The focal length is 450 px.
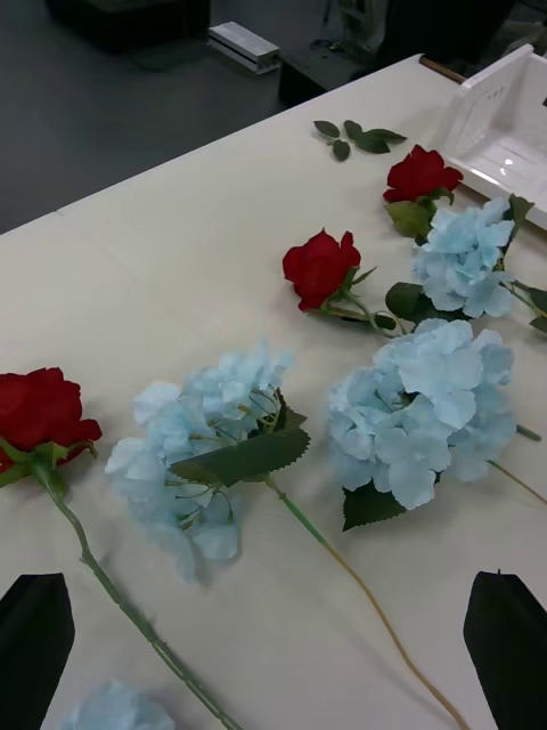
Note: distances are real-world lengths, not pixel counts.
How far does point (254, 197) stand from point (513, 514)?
470 millimetres

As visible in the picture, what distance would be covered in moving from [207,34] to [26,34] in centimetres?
93.5

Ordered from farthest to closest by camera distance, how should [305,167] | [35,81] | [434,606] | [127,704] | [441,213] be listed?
[35,81], [305,167], [441,213], [434,606], [127,704]

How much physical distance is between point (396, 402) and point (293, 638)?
0.196m

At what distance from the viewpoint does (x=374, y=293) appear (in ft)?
1.717

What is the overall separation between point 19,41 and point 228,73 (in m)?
1.048

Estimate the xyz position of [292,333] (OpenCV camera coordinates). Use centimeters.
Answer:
(2.2, -3.3, 47.2)

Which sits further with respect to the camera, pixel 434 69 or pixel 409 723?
pixel 434 69

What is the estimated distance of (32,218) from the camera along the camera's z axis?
1.595 metres

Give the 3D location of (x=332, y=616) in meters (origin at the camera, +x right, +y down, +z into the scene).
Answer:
(0.045, 0.186, 0.329)

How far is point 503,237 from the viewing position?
1.526 ft

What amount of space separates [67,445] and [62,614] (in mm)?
265

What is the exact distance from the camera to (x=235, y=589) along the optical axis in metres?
0.330

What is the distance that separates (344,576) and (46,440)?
248mm

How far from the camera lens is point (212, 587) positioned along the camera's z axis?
0.328 metres

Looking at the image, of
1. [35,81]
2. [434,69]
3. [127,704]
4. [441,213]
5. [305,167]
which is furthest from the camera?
[35,81]

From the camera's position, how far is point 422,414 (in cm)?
32.8

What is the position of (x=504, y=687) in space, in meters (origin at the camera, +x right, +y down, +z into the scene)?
(0.047, 0.065, 0.089)

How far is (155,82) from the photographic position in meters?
2.194

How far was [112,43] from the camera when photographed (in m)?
2.232

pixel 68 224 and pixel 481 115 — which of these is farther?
pixel 481 115

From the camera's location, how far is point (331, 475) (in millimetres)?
391

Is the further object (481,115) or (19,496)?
(481,115)
